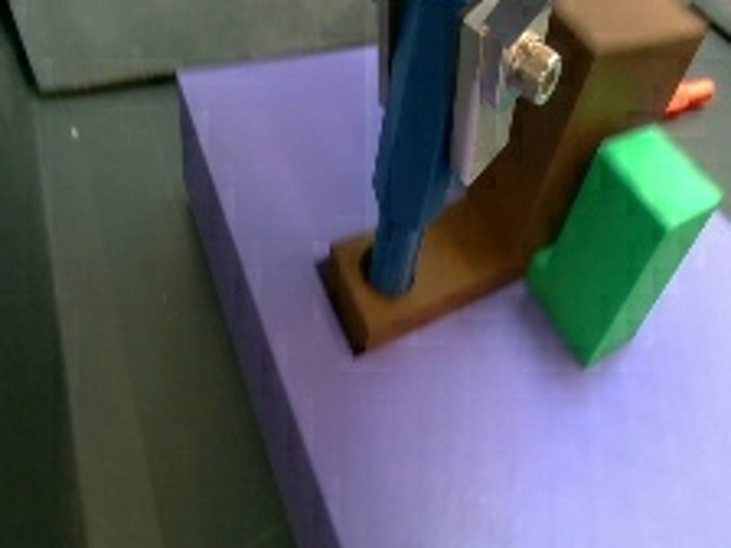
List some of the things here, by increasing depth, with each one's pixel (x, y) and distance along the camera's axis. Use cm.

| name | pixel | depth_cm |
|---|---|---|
| green block | [641, 207] | 15.7 |
| orange object | [690, 96] | 43.2 |

